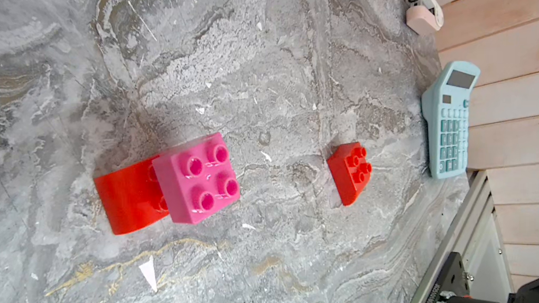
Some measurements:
Operator: camera to the pink brick distance pls
Roughly is fine.
Robot: It's about 6 inches away.
Operator: Determine whether the pink brick is narrower than 0.6 inches. (Y/N)
Robot: N
